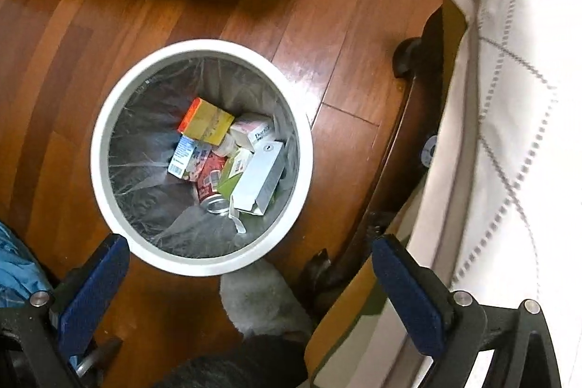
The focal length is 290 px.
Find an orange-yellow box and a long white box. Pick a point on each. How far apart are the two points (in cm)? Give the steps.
Orange-yellow box: at (206, 120), depth ≈ 41.5 cm
Long white box: at (258, 181), depth ≈ 37.2 cm
Difference across the image ≈ 11.2 cm
Depth difference = 41.5 − 37.2 = 4.3 cm
Distance = √(difference across the image² + depth difference²) = √(11.2² + 4.3²) = 12.0 cm
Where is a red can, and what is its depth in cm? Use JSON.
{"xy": [208, 181], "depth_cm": 46.8}
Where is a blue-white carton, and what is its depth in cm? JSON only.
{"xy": [185, 160], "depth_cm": 44.8}
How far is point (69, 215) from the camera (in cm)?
62.4
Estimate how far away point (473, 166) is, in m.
0.14
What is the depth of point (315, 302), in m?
0.49
